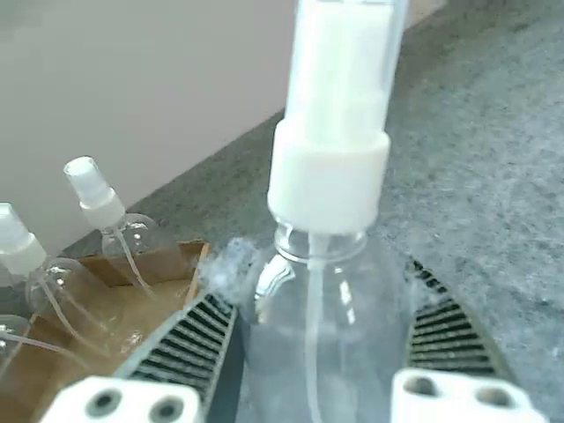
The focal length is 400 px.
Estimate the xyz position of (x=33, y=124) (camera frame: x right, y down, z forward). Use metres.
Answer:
(-0.237, -0.082, 0.382)

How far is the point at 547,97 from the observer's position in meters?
0.341

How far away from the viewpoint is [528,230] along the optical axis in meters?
0.264

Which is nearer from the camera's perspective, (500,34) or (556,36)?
(556,36)

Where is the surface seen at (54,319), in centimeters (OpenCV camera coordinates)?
(-15.9, 7.6, 27.9)

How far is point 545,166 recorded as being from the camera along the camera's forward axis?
29.4 centimetres

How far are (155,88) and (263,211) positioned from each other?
0.176 m

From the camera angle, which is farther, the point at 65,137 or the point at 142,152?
the point at 142,152

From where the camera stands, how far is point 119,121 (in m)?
0.416

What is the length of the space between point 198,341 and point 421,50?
1.543ft

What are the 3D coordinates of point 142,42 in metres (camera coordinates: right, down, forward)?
(-0.136, -0.165, 0.391)

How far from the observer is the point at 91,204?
0.788 feet

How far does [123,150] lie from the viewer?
431mm

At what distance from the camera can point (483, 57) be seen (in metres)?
0.413

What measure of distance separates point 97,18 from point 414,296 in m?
0.389

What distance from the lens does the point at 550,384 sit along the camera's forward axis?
0.662 ft

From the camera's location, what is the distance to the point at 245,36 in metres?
0.433

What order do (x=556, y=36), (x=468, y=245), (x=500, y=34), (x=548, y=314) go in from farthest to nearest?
1. (x=500, y=34)
2. (x=556, y=36)
3. (x=468, y=245)
4. (x=548, y=314)

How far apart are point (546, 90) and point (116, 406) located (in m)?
0.404

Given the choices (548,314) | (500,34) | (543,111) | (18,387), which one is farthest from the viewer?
(500,34)

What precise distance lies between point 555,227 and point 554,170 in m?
0.054

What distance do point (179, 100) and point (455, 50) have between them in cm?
30.8

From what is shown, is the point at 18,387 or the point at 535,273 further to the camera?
the point at 18,387
